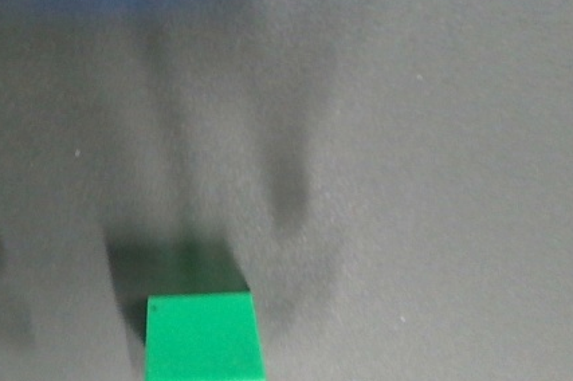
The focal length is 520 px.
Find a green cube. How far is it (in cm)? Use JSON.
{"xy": [203, 368], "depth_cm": 15.1}
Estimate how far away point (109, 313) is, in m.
0.17
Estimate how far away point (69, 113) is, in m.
0.13
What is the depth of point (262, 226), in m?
0.15
